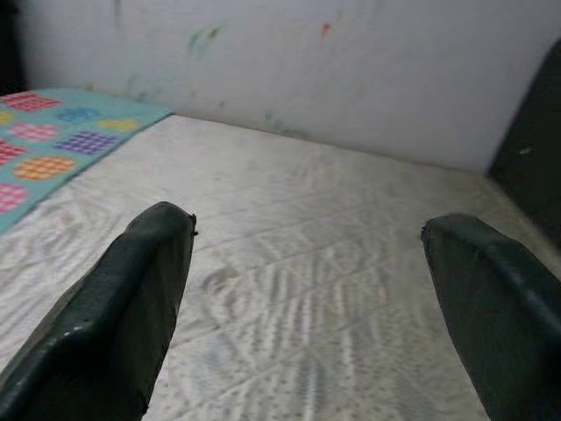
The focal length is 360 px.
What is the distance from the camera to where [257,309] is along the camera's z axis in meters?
0.59

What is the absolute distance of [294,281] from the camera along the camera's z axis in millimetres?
661

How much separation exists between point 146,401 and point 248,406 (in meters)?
0.43

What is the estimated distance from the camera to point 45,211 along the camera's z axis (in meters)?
0.72

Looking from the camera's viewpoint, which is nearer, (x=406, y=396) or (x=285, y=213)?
(x=406, y=396)

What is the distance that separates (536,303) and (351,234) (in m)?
0.78

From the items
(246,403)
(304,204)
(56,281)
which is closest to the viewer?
(246,403)

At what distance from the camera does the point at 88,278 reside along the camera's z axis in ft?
0.20

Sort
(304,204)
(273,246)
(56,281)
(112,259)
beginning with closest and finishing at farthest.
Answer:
1. (112,259)
2. (56,281)
3. (273,246)
4. (304,204)

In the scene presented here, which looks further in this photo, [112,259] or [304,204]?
[304,204]

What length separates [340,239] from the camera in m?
0.81

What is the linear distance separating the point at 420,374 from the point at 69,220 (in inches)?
27.21

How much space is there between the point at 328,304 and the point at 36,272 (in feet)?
1.60

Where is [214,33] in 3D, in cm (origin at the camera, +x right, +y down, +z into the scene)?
(-22.6, -58.6, 119.9)

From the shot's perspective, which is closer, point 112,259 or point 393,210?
point 112,259

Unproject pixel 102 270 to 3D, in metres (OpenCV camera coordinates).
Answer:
(-0.032, 0.011, 0.063)

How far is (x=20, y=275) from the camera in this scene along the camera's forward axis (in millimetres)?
572

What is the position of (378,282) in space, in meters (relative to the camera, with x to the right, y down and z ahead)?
(0.189, 0.146, 0.698)

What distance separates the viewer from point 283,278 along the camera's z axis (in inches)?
26.12

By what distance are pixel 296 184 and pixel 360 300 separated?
425mm

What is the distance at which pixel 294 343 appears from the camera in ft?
1.79

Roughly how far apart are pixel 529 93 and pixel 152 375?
138.3 centimetres

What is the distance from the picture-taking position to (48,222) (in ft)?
2.28
